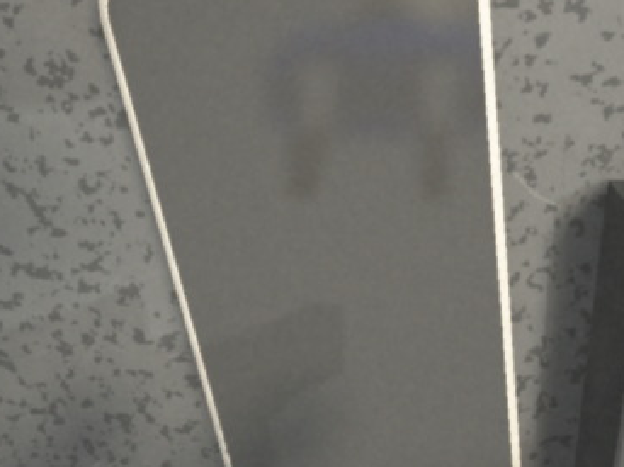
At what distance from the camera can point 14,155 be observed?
6.92 inches

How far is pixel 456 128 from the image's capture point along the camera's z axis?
157 millimetres

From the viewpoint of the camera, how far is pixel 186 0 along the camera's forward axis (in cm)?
15.1

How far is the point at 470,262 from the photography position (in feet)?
0.552

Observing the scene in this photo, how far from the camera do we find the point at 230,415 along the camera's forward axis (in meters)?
0.190

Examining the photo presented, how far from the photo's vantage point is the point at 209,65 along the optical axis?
6.14 inches

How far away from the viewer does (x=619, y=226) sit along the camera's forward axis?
0.158 m

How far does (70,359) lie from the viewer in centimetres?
19.6
